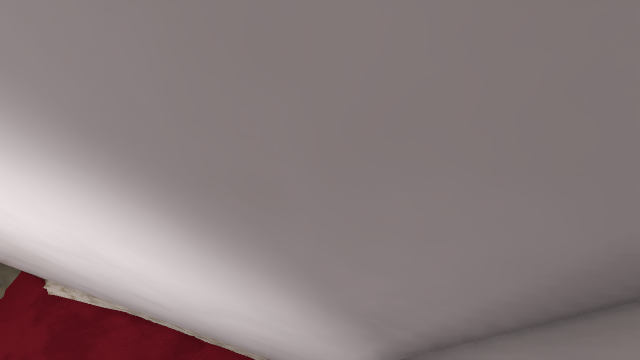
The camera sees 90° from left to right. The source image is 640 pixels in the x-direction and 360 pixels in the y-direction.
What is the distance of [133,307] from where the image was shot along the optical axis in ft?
4.44

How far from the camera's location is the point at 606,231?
0.11 m

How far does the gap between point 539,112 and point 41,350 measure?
204.0 cm

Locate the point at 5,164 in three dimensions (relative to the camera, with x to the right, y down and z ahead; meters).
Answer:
(-0.251, -0.012, 0.257)

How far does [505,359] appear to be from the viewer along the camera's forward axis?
0.721 feet

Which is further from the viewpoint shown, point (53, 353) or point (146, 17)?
point (53, 353)

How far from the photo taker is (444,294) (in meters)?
0.20

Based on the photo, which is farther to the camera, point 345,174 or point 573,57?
point 345,174

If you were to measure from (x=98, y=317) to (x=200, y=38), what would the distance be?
1.89 m

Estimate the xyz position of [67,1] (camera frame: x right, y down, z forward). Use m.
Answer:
(-0.079, -0.056, 0.100)

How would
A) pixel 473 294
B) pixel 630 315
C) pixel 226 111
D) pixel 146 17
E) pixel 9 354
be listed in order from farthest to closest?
pixel 9 354 → pixel 473 294 → pixel 630 315 → pixel 226 111 → pixel 146 17

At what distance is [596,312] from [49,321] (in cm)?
203.3

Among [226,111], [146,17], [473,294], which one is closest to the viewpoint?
[146,17]

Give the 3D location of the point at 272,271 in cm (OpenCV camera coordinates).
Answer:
(-4.1, 7.9, 27.9)

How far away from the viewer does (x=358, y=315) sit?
31.5 centimetres

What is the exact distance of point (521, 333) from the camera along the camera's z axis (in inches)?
8.40

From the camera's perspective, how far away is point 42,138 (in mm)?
193

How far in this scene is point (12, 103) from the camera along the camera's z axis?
0.17 m

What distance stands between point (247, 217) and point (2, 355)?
197.5 centimetres

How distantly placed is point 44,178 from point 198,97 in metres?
0.22

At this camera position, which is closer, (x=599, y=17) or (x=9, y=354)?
(x=599, y=17)

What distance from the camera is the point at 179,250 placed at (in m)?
0.32

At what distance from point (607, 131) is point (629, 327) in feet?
0.38
